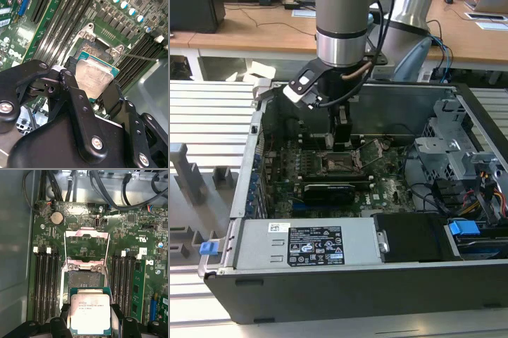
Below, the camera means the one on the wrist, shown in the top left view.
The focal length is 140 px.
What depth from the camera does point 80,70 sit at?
0.459ft

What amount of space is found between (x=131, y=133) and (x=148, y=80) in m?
0.165

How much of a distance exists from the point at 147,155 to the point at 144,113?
0.051m

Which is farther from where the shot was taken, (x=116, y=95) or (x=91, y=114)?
(x=116, y=95)

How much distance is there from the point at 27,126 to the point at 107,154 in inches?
11.31

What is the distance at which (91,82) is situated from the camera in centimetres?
14.8

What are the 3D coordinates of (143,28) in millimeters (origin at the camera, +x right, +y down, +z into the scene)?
(83, -78, 194)

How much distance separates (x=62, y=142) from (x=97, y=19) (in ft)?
0.564

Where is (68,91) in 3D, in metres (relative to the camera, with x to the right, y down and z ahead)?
(-0.010, 0.005, 0.088)

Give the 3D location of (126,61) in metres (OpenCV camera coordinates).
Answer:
(0.067, -0.035, 0.218)

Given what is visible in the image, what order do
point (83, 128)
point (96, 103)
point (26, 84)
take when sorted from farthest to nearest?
point (96, 103), point (26, 84), point (83, 128)

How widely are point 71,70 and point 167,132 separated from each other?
5.08 inches

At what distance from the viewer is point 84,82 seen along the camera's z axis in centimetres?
14.8

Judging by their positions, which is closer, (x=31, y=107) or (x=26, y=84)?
(x=26, y=84)

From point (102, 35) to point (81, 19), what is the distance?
37 mm

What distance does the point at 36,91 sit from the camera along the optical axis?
3.89 inches

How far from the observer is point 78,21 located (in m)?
0.188

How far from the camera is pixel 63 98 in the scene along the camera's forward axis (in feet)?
0.304

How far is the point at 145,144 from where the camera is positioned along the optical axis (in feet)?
0.259

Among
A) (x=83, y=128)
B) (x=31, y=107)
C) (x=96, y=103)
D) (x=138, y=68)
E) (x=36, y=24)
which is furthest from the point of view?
(x=31, y=107)

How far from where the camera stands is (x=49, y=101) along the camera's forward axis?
108 mm

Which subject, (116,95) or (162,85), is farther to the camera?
(162,85)

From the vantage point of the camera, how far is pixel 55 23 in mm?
188
